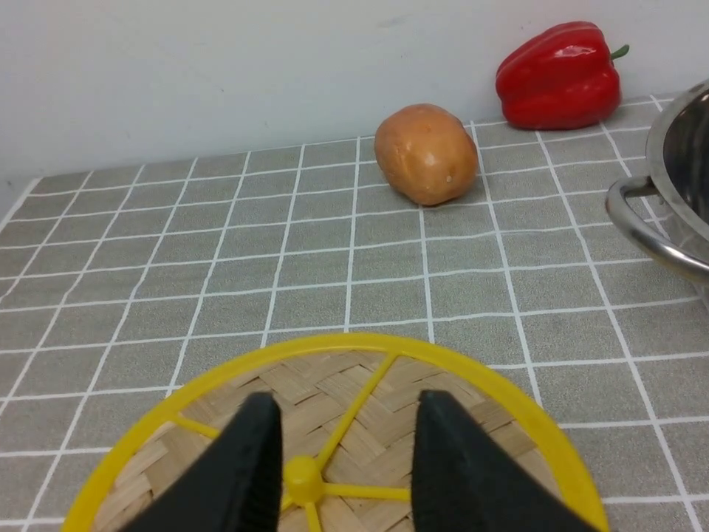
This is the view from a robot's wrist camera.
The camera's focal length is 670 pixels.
For this image, is the camera closer to the central knob @ (303, 473) or not, when compared with point (650, 182)? Answer yes or no.
Answer:
Yes
how far apart the central knob @ (303, 473) and point (153, 328)
Answer in millimeters.
Answer:
180
Is point (567, 97) nearer the camera than point (153, 328), or is it the reverse?
Answer:
point (153, 328)
